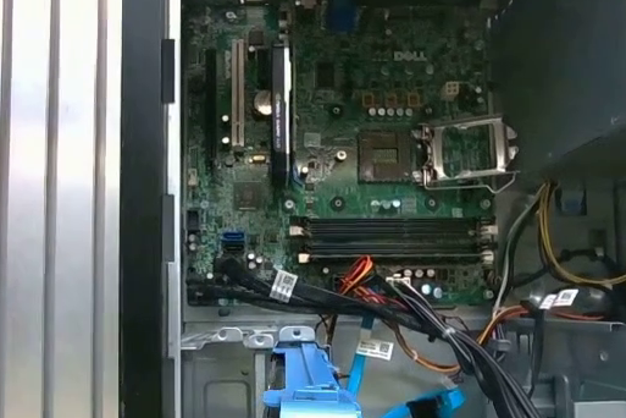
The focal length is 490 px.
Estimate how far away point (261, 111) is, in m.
0.379
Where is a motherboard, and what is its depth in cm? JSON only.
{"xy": [309, 97], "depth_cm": 39.0}
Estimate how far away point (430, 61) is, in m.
0.393
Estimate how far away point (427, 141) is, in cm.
38.4
